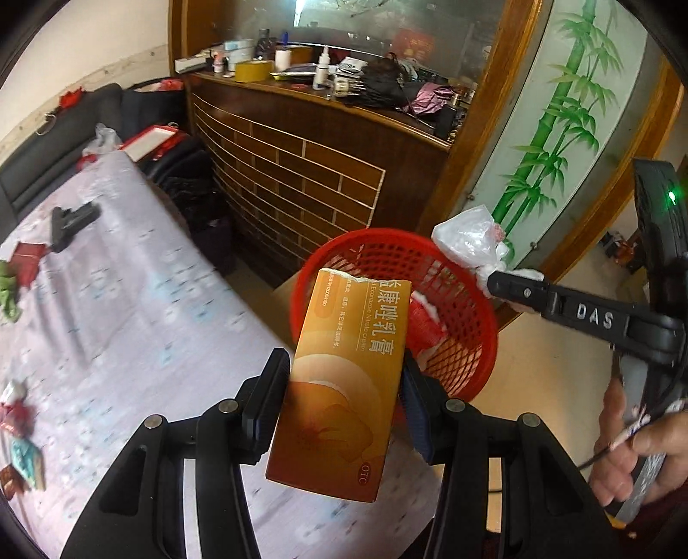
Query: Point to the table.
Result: (x=129, y=323)
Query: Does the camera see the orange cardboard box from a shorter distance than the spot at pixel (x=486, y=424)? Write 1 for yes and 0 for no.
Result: 0
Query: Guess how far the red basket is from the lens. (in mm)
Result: about 253 mm
